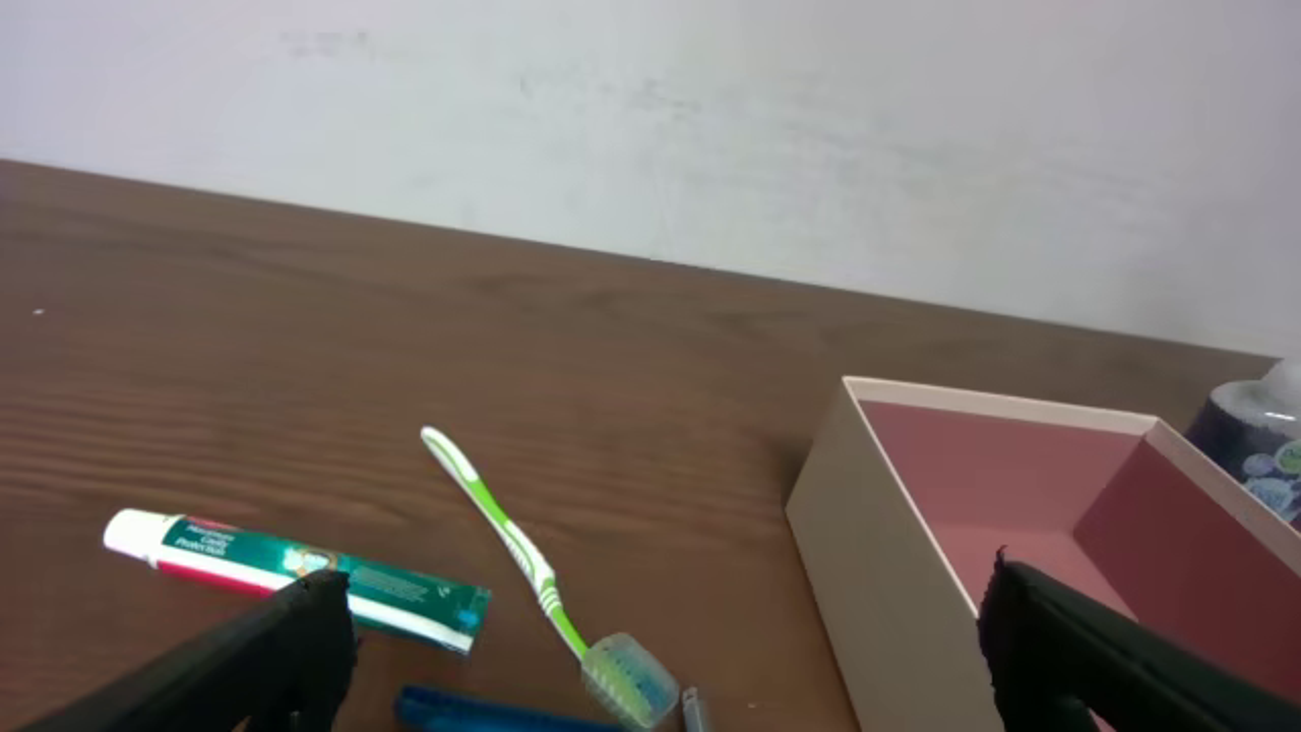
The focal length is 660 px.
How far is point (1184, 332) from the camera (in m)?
0.73
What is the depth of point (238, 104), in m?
0.52
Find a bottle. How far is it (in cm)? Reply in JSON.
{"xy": [1245, 430], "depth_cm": 37.4}
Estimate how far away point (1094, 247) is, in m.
0.66
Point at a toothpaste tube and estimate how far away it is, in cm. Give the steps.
Location: (413, 602)
Opposite edges: (110, 521), (478, 623)
Apparent size = √((478 - 110)² + (623 - 521)²) = 382 px
True size ≈ 14.8 cm
Distance from the camera = focal length × true size / apparent size = 660 × 14.8 / 382 = 25.6 cm
